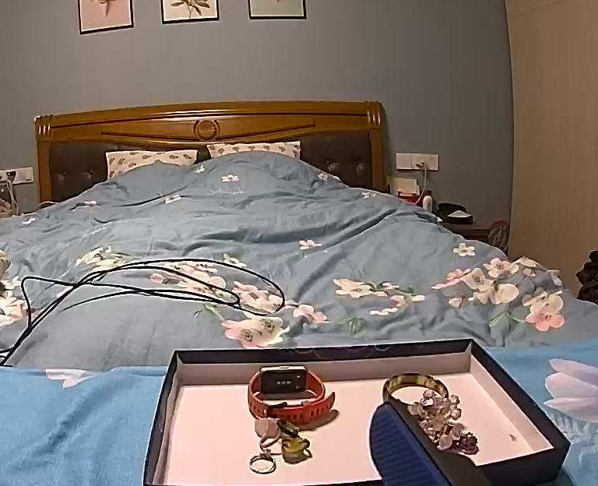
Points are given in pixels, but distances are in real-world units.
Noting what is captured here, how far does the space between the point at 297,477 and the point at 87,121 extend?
2.37 m

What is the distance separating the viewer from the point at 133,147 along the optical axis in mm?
2274

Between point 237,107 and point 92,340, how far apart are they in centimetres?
194.6

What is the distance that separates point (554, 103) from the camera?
219.9 cm

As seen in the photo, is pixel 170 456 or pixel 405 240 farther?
pixel 405 240

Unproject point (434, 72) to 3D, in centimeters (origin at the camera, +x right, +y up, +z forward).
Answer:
(79.6, 93.8, 250.2)

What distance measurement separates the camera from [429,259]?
1.18 metres

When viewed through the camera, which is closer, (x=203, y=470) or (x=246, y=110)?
(x=203, y=470)

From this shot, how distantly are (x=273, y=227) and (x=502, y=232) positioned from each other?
192.4cm

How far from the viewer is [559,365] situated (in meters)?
0.47

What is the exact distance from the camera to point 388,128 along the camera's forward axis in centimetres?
254.3

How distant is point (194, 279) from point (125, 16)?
195.7 centimetres

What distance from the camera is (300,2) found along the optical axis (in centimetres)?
232.9

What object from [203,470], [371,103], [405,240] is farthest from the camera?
[371,103]

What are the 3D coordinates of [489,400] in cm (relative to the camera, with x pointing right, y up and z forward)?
(18.5, -13.9, 40.7)

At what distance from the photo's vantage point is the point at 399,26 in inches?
95.32

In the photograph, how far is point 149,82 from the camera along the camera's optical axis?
2323 millimetres

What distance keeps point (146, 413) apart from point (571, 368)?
1.457 ft

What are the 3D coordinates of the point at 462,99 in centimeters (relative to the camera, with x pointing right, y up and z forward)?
(96.7, 80.6, 255.7)

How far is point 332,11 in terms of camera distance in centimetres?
236.0

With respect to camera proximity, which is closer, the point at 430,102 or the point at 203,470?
the point at 203,470

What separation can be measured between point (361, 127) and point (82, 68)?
150.6cm

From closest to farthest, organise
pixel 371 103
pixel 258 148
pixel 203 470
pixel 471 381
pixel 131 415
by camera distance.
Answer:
1. pixel 203 470
2. pixel 131 415
3. pixel 471 381
4. pixel 258 148
5. pixel 371 103
